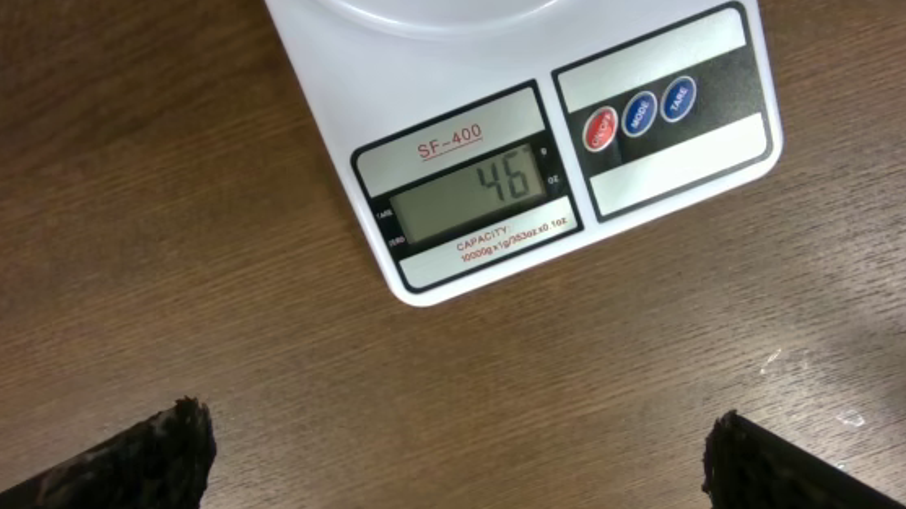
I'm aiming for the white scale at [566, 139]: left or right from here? Right
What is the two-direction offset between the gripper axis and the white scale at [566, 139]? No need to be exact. 0.03 meters right and 0.03 meters up
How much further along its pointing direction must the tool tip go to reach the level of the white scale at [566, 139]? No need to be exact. Roughly 0.11 meters
